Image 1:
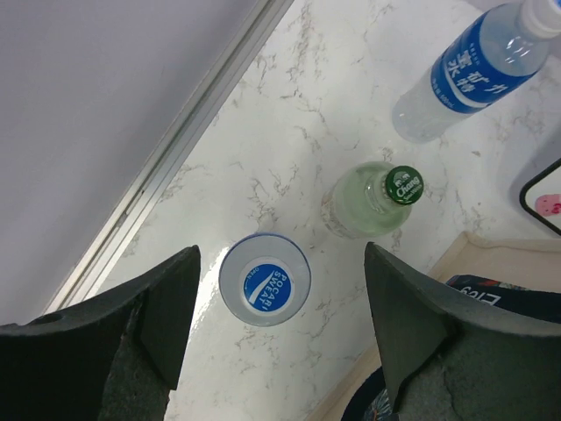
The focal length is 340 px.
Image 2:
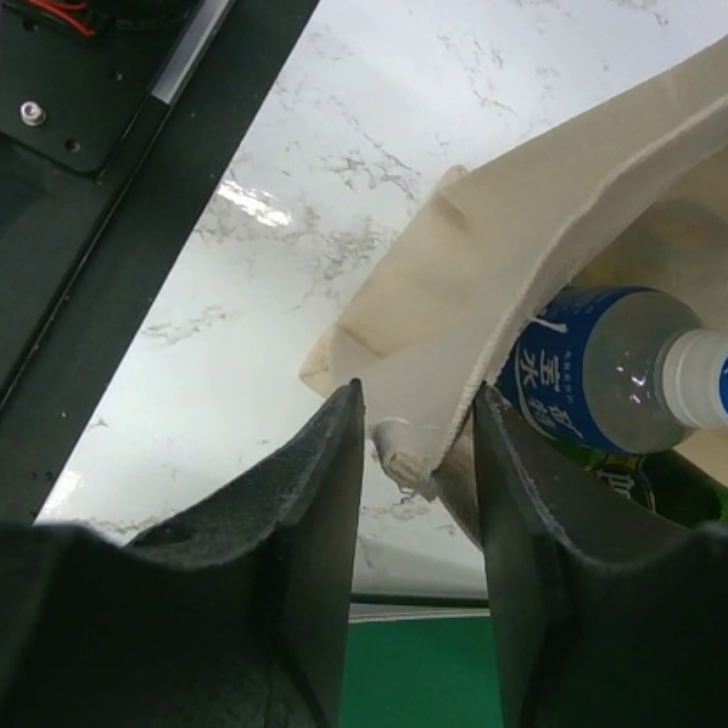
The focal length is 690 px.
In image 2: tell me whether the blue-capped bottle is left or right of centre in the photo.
right
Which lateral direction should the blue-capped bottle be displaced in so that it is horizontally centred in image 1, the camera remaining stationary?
left
